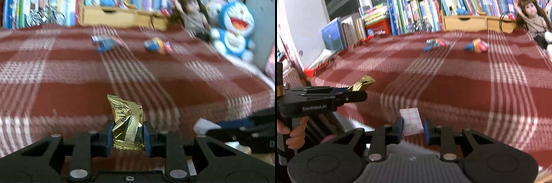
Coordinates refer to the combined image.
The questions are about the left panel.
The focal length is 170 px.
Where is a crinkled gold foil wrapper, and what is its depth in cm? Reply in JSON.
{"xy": [127, 123], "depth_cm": 13.7}
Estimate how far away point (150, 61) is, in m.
0.387
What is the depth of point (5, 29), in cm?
52.3
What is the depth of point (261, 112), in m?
0.190
